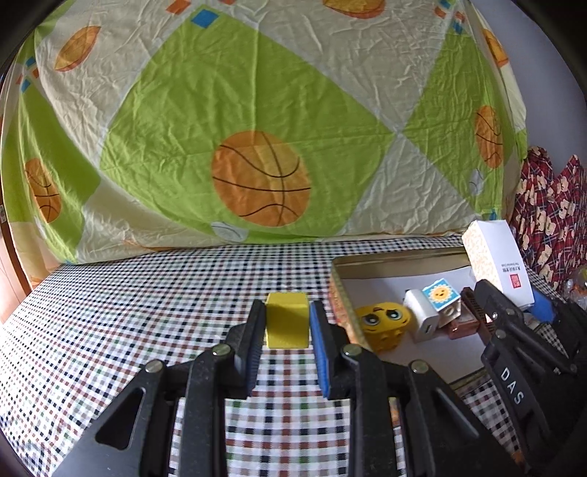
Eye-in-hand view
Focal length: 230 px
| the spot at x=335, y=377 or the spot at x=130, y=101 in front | the spot at x=335, y=377 |
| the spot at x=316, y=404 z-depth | 15.5 centimetres |
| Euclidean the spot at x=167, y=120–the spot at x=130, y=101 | 9.1 centimetres |
